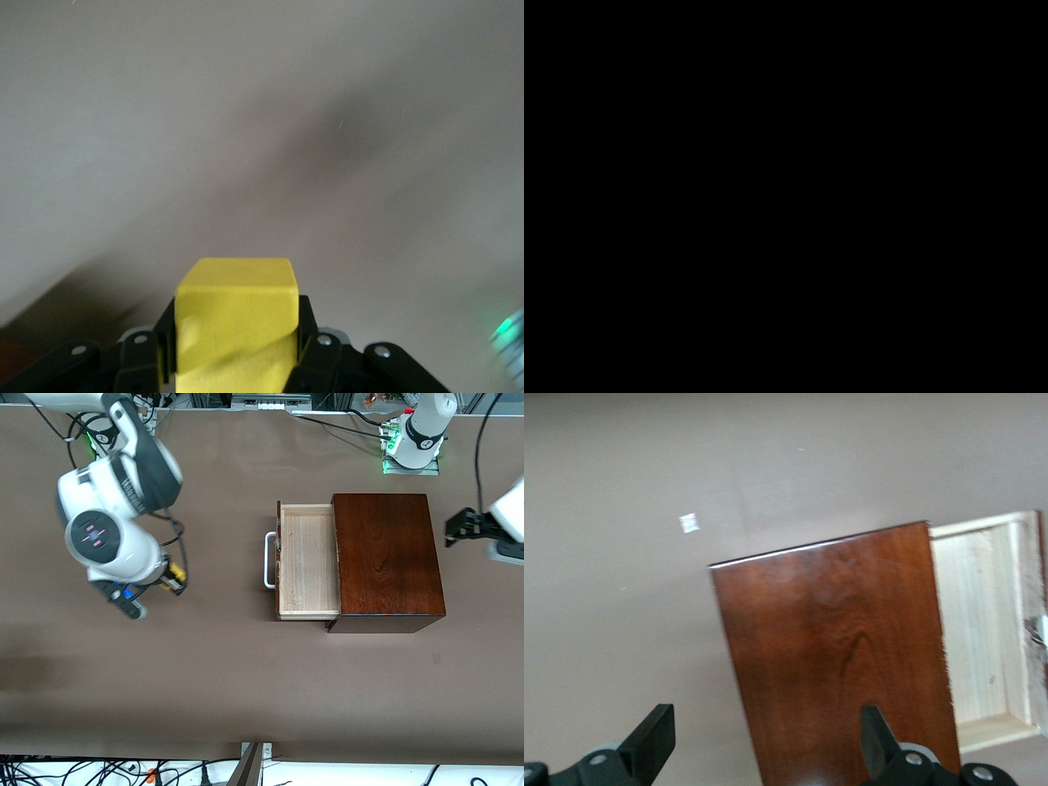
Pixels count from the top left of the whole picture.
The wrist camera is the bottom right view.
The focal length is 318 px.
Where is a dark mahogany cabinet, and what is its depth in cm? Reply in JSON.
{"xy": [835, 655], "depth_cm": 37.8}
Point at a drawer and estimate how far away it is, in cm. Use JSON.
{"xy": [984, 639], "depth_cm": 48.4}
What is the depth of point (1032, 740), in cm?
64.3
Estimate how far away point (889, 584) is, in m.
0.37
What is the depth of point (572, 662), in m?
0.58
